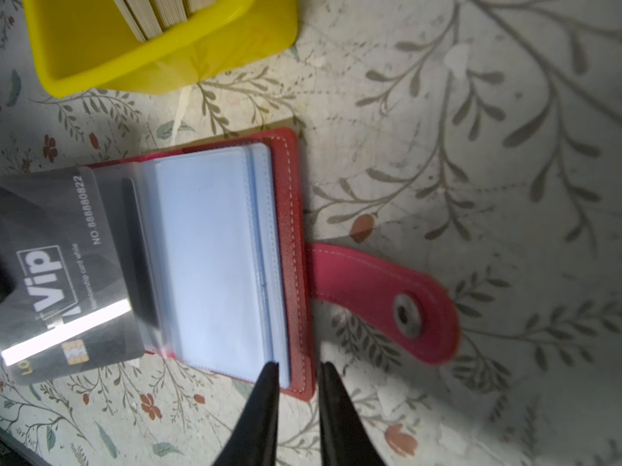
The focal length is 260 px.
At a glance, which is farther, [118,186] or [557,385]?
[118,186]

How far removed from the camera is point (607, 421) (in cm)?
8.0

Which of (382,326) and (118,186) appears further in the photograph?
(118,186)

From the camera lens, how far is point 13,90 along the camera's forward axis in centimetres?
16.7

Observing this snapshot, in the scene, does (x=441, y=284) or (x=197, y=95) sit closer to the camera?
(x=441, y=284)

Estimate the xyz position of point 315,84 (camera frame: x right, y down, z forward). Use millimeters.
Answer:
(2, -50, 94)

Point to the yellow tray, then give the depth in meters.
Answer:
(121, 68), 0.074 meters

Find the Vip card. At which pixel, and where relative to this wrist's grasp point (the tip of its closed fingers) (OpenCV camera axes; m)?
(61, 274), offset (-0.099, -0.033, 0.007)

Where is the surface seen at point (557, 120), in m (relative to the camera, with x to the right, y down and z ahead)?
(0.066, -0.028, 0.072)

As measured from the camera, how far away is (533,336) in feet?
0.272

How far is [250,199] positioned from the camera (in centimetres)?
9.5

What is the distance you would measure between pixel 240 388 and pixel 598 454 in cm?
13.3

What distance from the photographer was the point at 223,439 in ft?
0.472

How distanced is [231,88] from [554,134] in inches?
4.30

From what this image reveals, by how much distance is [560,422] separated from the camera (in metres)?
0.084

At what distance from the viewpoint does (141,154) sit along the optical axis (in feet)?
0.432

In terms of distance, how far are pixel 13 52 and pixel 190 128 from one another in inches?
6.26

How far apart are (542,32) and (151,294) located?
0.556 ft

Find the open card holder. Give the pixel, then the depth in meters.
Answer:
(291, 225), 0.097 meters

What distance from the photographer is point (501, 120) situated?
7.7 cm
